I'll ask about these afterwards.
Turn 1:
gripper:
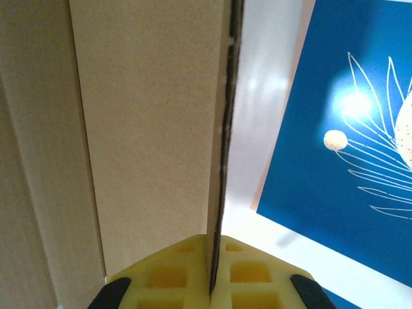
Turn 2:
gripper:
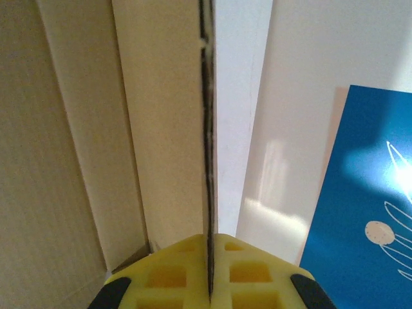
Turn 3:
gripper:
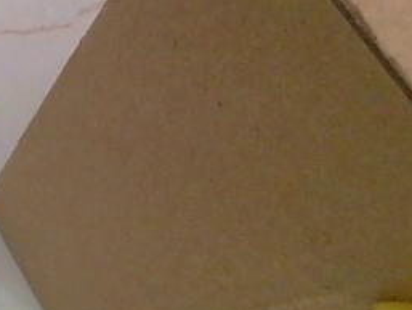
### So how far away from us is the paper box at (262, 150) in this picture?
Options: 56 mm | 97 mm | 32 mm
97 mm

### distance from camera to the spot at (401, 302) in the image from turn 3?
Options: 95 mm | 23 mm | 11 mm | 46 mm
95 mm

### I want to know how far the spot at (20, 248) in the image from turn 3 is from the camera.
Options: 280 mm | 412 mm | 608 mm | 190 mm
190 mm

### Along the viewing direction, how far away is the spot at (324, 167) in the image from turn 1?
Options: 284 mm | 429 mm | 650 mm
429 mm

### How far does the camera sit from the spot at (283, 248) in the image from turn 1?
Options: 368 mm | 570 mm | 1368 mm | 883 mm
570 mm

